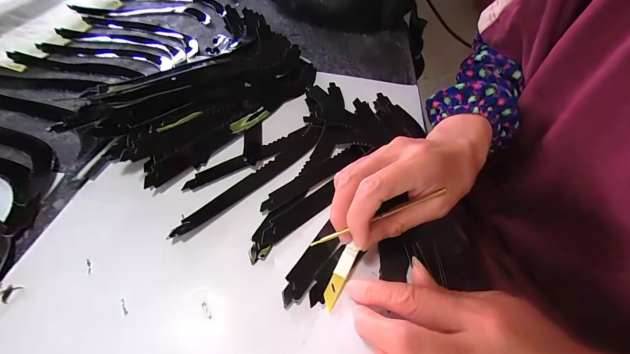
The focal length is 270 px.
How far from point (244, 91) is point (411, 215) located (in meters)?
0.211

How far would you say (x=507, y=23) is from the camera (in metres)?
0.267

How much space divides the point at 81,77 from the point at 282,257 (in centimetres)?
34.9

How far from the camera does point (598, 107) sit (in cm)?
19.3

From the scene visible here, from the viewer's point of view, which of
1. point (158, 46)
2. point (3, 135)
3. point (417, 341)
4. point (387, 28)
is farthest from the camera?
point (387, 28)

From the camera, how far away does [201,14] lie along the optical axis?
17.56 inches

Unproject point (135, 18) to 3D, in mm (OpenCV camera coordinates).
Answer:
(-289, -255, 430)

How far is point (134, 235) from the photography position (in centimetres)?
21.1

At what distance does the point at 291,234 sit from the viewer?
215 mm

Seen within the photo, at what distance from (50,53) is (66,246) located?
1.063 ft

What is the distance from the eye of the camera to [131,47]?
1.226 ft

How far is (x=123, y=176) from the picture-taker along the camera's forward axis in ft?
0.797

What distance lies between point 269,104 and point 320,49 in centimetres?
15.3

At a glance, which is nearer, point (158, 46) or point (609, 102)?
point (609, 102)

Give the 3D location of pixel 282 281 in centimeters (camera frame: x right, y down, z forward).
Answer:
(-2.4, 7.6, 19.3)

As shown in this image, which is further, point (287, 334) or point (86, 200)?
point (86, 200)

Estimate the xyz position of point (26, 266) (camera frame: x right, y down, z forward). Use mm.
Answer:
(-206, 64, 191)

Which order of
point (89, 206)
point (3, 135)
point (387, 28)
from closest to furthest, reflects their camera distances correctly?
point (89, 206)
point (3, 135)
point (387, 28)

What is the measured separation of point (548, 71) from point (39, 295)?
41.9 cm

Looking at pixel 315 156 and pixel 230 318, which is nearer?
pixel 230 318

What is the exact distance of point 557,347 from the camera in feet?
0.459

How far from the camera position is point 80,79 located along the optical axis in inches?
13.04

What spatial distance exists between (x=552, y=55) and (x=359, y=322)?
0.255 meters
